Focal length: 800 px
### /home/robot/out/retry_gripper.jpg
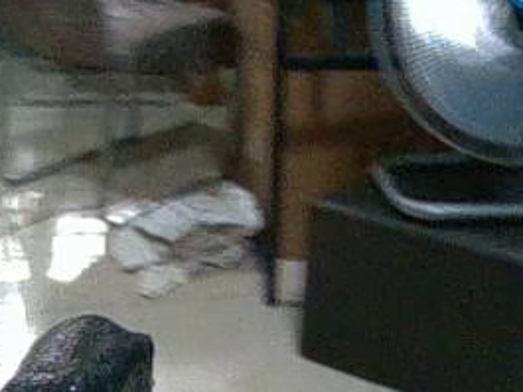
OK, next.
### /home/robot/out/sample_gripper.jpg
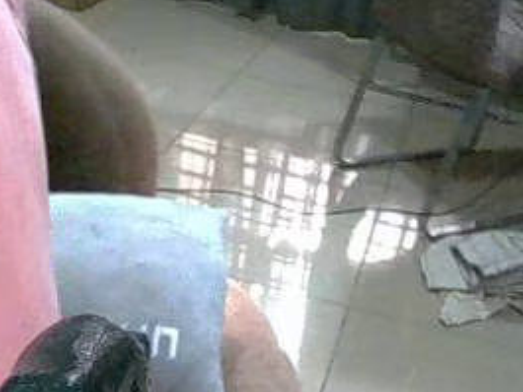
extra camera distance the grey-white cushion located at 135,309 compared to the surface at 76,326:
45.0 cm
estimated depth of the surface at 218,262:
63.4 cm
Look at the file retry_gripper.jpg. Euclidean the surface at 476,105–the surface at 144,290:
70.7 cm
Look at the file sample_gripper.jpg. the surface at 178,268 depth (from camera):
59.1 cm
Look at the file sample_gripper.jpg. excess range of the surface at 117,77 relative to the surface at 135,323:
33.1 cm
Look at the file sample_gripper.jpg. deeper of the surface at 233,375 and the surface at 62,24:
the surface at 62,24
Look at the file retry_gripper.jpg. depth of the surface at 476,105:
115.0 cm
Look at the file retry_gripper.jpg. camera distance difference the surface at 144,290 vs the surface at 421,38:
36.4 cm
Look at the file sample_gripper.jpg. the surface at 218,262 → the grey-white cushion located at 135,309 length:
10.5 cm
